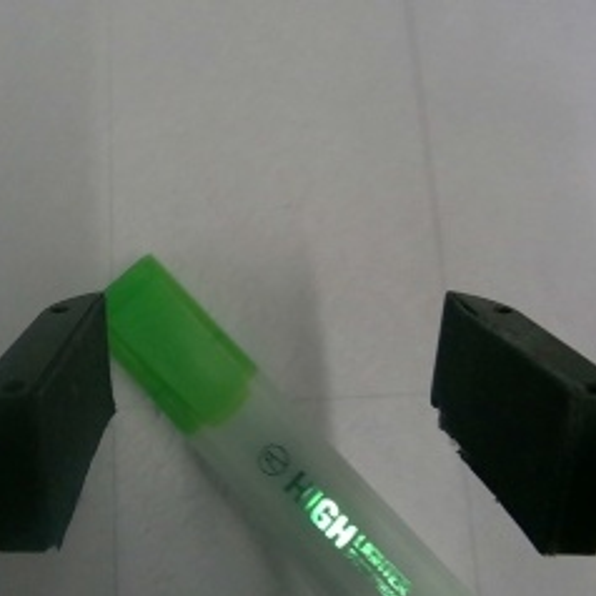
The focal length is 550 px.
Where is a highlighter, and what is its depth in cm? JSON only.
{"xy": [301, 492], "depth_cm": 13.1}
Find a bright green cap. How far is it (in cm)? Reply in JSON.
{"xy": [176, 351], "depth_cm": 13.7}
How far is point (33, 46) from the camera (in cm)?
15.0
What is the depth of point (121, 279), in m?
0.141
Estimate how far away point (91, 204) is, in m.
0.146
